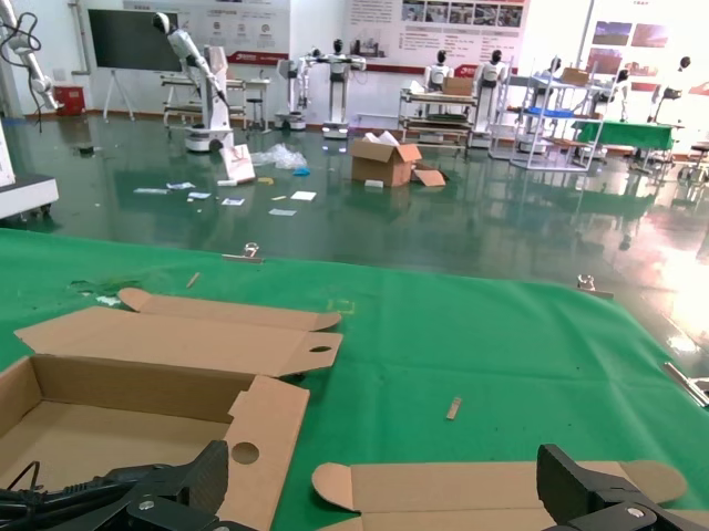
<question>How far off is the spot at pixel (543, 225) from the plain lid near (465, 486) in inches? Round it. Number only.</question>
<answer>135</answer>
